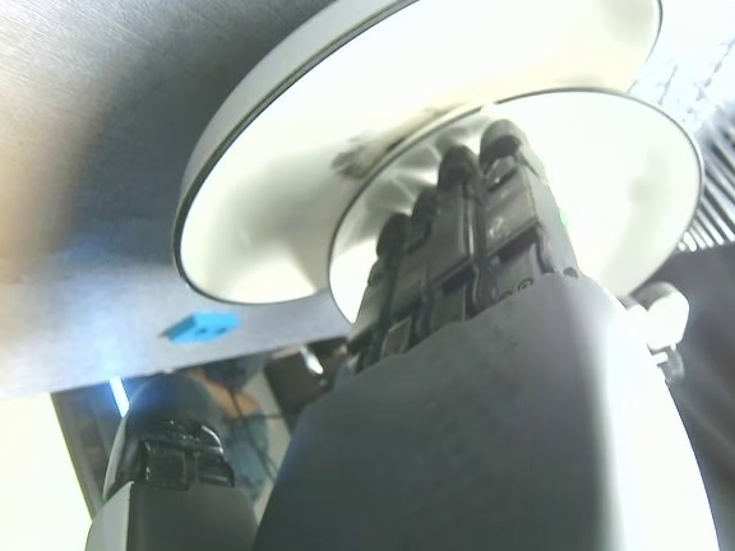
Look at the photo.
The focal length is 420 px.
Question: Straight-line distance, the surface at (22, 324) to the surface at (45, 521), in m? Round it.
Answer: 0.36

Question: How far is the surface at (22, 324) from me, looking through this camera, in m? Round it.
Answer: 0.18

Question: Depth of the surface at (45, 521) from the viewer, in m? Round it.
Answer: 0.41

